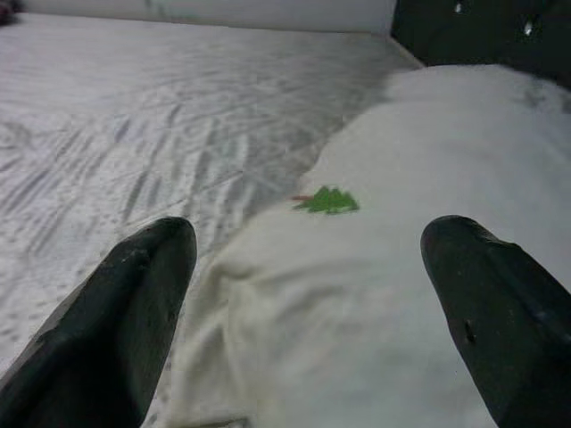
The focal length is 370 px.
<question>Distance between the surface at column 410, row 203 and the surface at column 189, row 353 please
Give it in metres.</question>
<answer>approx. 0.212 m</answer>
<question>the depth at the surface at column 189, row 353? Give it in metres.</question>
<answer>approx. 0.297 m</answer>
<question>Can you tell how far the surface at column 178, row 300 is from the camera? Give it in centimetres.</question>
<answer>approx. 9.1 cm</answer>
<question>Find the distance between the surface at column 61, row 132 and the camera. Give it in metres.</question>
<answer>approx. 0.600 m</answer>
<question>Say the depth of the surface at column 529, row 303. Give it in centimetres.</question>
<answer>approx. 6.1 cm</answer>
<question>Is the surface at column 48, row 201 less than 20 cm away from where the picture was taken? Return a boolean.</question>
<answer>false</answer>
